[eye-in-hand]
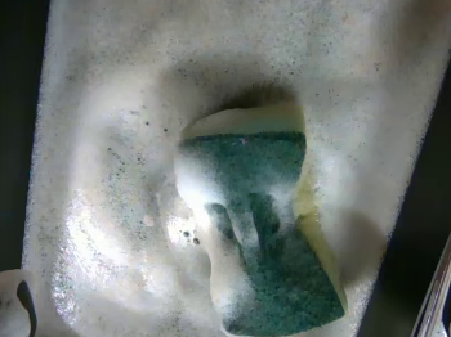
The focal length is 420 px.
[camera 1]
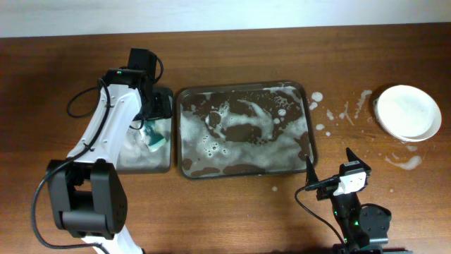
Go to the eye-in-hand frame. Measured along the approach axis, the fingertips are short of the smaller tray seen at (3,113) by 10.9 cm.
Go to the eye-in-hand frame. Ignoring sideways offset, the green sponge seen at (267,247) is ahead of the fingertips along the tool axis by 6.1 cm.
